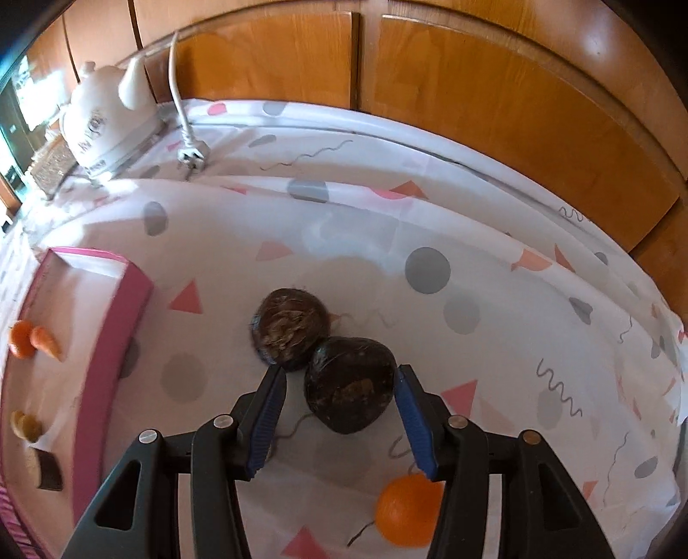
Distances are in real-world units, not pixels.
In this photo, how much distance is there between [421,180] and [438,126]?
7.6cm

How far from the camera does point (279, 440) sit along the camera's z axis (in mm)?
126

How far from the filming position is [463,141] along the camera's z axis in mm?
209

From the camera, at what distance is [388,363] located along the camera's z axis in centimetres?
11.9

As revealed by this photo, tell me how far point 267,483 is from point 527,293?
0.205 metres

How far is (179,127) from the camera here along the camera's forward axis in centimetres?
27.9

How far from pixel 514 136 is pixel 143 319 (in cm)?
35.0

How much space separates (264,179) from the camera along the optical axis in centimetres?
17.6

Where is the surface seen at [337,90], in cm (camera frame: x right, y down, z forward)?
(-0.1, -22.2, 21.6)

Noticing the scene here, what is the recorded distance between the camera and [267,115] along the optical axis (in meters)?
0.241

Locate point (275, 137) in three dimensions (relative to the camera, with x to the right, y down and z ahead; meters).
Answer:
(-0.067, -0.173, 0.239)

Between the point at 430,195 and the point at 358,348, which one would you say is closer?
the point at 358,348

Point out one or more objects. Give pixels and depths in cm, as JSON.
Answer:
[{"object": "small orange", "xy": [406, 511], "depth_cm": 8.5}]

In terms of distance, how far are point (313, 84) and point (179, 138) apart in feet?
0.642

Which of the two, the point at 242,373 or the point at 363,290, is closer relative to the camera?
the point at 242,373

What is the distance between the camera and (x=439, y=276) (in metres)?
0.165

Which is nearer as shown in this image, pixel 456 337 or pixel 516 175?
pixel 456 337

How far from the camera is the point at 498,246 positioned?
150 millimetres
